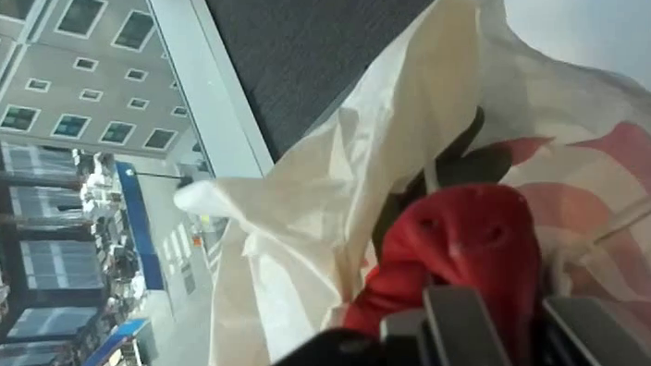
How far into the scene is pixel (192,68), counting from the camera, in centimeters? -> From where the picture was taken, pixel (192,68) is about 194.0 cm away.
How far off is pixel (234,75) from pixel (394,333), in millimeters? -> distance from pixel (394,333) to pixel (234,75) is roughly 1744 mm
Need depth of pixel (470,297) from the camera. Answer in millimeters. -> Relative to the camera, pixel (470,297) sits at a depth of 126 mm.
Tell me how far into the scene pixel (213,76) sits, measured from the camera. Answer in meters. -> From the viewpoint of this photo, pixel (213,76) is 1.870 m away.
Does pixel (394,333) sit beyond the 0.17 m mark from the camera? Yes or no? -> No
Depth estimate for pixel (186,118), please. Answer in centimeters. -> Along the camera's viewing axis, pixel (186,118) is 201.5 cm out.
